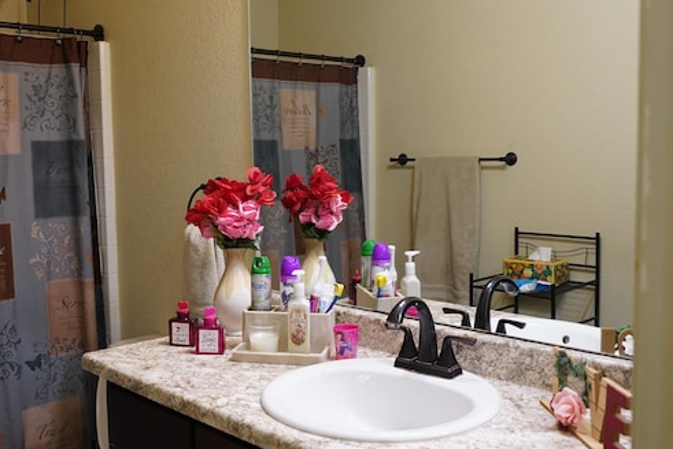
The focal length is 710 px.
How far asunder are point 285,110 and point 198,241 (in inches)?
17.7

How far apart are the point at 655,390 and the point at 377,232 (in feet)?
4.05

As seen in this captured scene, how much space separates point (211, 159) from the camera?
2.21 metres

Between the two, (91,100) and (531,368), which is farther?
(91,100)

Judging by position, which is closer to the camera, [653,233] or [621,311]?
[653,233]

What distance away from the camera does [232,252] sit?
1818 millimetres

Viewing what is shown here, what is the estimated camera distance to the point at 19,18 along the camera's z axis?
3.05 metres

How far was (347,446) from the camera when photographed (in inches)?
44.6

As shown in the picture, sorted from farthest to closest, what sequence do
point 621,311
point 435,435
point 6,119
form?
point 6,119 → point 621,311 → point 435,435

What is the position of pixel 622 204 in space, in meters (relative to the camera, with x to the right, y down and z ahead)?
(0.54, -0.04, 1.37)

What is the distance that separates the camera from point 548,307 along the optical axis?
1.49m

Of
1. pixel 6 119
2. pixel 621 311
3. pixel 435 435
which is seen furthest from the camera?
pixel 6 119

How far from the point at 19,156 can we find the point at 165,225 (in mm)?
540

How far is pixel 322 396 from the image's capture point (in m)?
1.49

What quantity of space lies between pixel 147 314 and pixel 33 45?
39.9 inches

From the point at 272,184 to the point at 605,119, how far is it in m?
0.90

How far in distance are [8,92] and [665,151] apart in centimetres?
226

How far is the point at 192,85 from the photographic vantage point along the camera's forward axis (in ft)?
7.36

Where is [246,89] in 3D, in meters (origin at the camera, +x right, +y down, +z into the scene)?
(-0.27, -0.40, 2.08)

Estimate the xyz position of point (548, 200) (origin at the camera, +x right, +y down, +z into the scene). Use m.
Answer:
(0.44, -0.05, 1.49)

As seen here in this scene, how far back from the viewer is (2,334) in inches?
91.3

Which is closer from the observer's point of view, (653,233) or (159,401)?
(653,233)

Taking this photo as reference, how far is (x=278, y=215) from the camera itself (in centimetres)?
199
